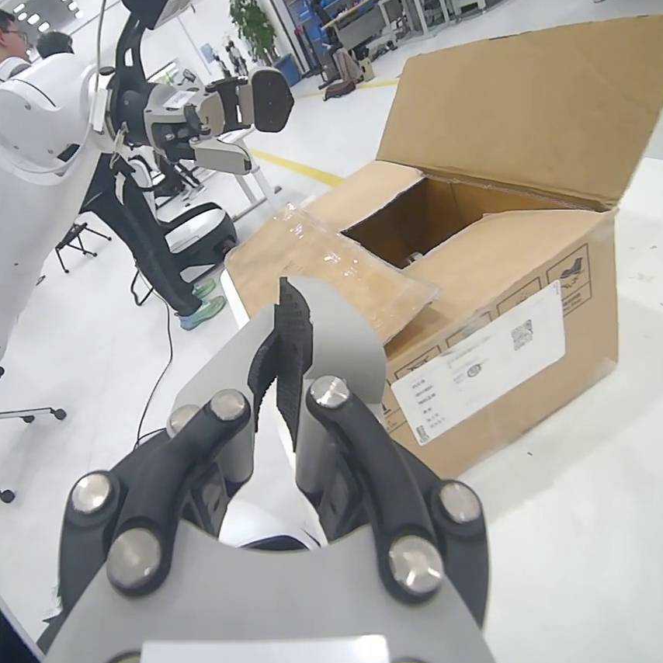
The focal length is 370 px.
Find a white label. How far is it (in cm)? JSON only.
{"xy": [523, 341], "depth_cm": 25.2}
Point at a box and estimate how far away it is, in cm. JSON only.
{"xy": [495, 321], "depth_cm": 23.8}
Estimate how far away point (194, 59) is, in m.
5.858
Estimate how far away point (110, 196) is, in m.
1.667
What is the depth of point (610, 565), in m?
0.216
